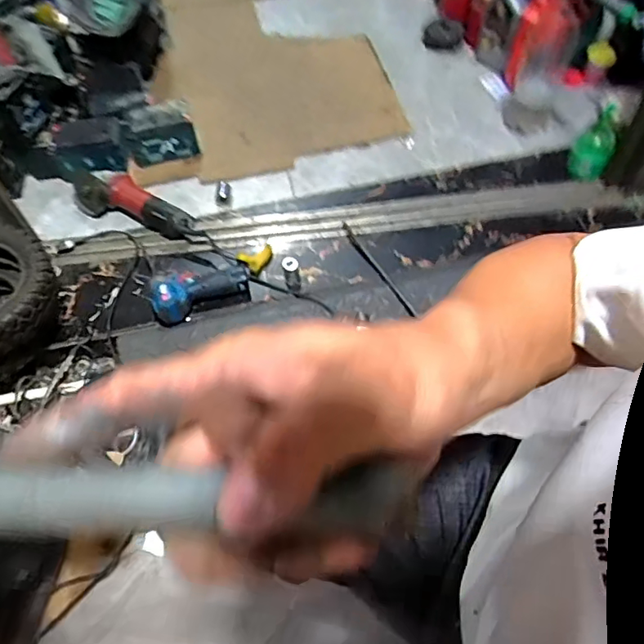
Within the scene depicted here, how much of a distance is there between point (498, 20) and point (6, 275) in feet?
4.327

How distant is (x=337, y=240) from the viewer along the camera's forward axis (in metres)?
1.170

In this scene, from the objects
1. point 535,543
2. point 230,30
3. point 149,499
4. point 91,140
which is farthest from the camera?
point 230,30

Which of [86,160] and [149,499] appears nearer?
[149,499]

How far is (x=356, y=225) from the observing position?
3.892 feet

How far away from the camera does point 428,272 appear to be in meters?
1.123

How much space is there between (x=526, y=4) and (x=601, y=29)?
18.5 cm

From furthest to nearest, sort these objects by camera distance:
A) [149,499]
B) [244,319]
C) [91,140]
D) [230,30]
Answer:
[230,30], [91,140], [244,319], [149,499]

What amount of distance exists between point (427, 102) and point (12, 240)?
1016 millimetres

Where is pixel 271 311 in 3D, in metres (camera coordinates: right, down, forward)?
(-0.100, -0.020, 1.092)

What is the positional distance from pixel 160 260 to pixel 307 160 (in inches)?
16.63

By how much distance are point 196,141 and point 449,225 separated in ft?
2.037

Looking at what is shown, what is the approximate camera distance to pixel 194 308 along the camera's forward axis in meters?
1.071

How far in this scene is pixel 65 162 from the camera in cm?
125.3

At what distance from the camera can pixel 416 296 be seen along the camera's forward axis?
3.663 ft

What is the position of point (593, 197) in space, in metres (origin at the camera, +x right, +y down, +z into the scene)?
(0.599, -0.275, 1.205)

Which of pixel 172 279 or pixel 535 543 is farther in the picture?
pixel 172 279

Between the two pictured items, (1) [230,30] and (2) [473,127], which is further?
(1) [230,30]

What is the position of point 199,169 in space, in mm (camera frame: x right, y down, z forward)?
(-299, -373, 1337)

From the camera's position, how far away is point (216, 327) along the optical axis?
3.487 ft

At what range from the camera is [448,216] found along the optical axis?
118.4 cm

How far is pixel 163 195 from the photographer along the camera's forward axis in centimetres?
119.2

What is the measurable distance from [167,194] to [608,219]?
96.5 centimetres
